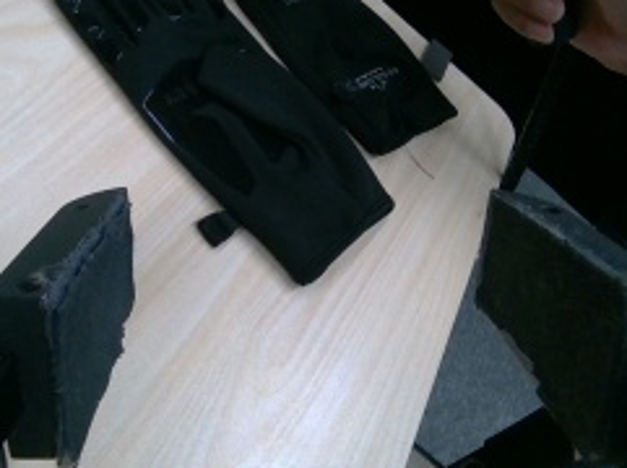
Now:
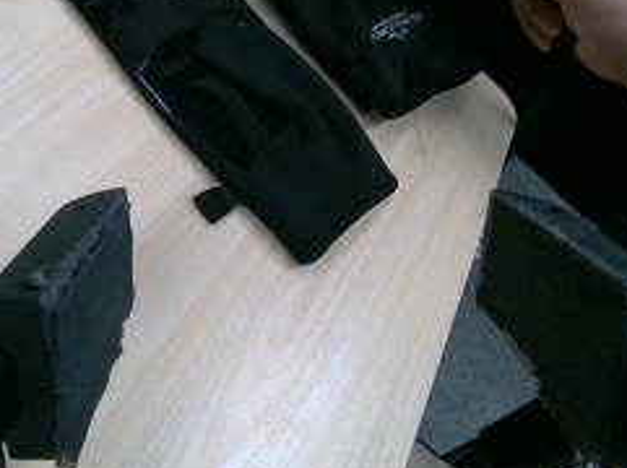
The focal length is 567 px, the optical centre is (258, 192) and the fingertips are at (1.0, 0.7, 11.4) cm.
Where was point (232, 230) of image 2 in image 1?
[233, 253]
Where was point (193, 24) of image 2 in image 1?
[196, 54]
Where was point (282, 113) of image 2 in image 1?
[281, 138]
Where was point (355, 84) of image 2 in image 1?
[345, 121]
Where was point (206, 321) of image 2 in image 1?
[208, 341]
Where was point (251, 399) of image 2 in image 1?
[250, 416]
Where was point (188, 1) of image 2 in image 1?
[191, 31]
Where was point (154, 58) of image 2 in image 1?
[159, 88]
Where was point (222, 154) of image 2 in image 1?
[223, 180]
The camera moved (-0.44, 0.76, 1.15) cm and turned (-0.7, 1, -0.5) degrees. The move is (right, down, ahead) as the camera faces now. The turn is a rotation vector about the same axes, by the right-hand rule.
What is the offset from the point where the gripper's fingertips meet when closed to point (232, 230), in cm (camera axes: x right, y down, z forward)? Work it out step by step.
Same point in image 1: (233, 253)
Lens distortion: small
With the camera's turn undone = (233, 253) rotated by (0.7, -1, 0.5) degrees = (223, 246)
Shift in y = 246 - 230 = 16 px
Pixels from centre = 246 - 192 = 54 px
Depth = (focal length × move down - pixels from centre × move ahead) / shift = (567 × 0.76 - 54 × 1.15) / 16 = (430.92 - 62.1) / 16 = 368.82 / 16 = 23.1 cm
Right of the camera = (x - centre x) × depth / focal length = (232 - 258) × 23.1 / 567 = -1.1 cm
Down from the camera = (y - centre y) × depth / focal length = (230 - 192) × 23.1 / 567 = 1.5 cm
Offset = (right, down, depth) - fingertips = (-1.1, 1.5, 23.1) - (1.0, 0.7, 11.4) = (-2.1, 0.8, 11.7) cm
Between the fingers? no
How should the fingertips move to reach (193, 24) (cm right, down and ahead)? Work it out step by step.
Same point in image 1: (196, 54)
Lens distortion: small
With the camera's turn undone = (196, 54) rotated by (0.7, -1, 0.5) degrees = (187, 46)
Shift in y = 46 - 24 = 22 px
Pixels from centre = 46 - 192 = -146 px
Depth = (focal length × move down - pixels from centre × move ahead) / shift = (567 × 0.76 - (-146) × 1.15) / 22 = (430.92 - (-167.9)) / 22 = 598.82 / 22 = 27.2 cm
Right of the camera = (x - centre x) × depth / focal length = (193 - 258) × 27.2 / 567 = -3.1 cm
Down from the camera = (y - centre y) × depth / focal length = (24 - 192) × 27.2 / 567 = -8.1 cm
Offset = (right, down, depth) - fingertips = (-3.1, -8.1, 27.2) - (1.0, 0.7, 11.4) = (-4.1, -8.8, 15.8) cm
Between the fingers? no
